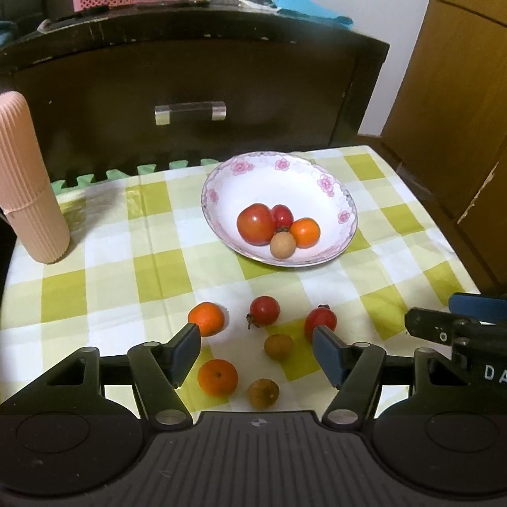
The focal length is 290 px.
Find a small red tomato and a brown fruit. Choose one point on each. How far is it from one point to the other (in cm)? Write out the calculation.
Small red tomato: pixel (321, 316), depth ≈ 26.3 cm
Brown fruit: pixel (262, 393), depth ≈ 21.9 cm
Gap in the image plane ≈ 7.8 cm
Depth gap = 26.3 − 21.9 = 4.4 cm
Total distance = √(gap in the image plane² + depth gap²) = √(7.8² + 4.4²) = 9.0 cm
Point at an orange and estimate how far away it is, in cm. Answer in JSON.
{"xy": [217, 377], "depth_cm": 21.9}
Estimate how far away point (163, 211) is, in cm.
33.8
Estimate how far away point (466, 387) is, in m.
0.062
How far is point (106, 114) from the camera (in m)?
0.296
